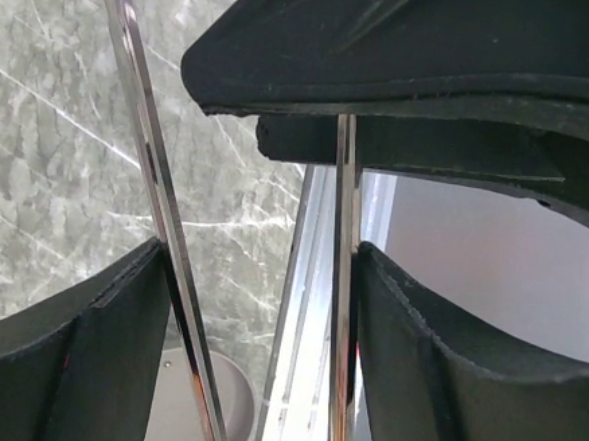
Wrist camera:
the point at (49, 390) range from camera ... 7.3 cm
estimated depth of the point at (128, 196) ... 36.3 cm
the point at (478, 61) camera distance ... 8.9 cm
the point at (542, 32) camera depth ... 8.6 cm
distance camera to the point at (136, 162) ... 36.6 cm
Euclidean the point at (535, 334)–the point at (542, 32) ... 58.1 cm
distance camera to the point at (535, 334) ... 59.7 cm
